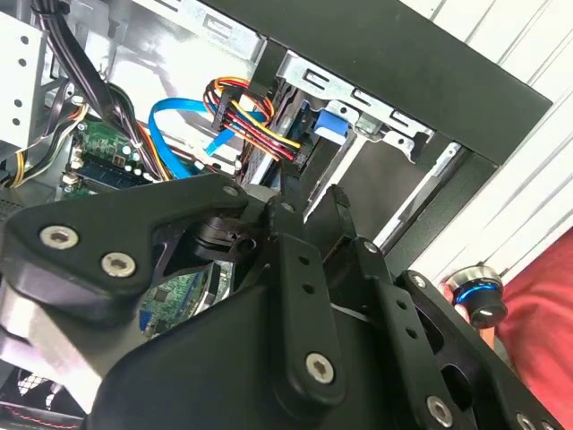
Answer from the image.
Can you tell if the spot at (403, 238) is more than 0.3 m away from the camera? nope
